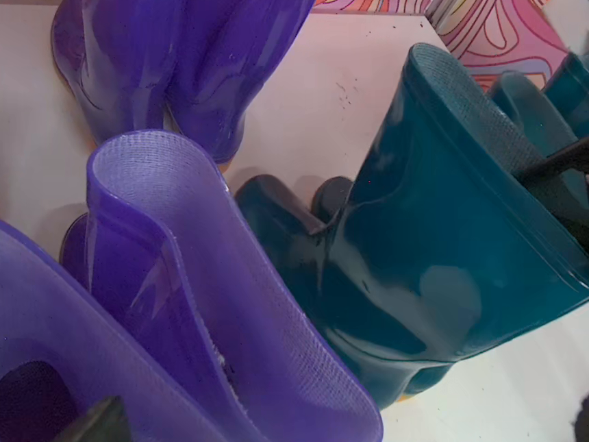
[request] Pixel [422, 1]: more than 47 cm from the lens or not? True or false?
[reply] True
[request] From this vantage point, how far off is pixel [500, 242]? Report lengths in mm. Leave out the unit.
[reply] 242
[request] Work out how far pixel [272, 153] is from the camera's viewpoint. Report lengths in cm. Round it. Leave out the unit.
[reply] 58
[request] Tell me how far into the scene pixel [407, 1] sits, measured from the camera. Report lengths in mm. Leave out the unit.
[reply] 866
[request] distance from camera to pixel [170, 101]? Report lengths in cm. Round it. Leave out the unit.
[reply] 48
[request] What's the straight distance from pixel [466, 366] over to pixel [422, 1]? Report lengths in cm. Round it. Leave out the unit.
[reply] 68
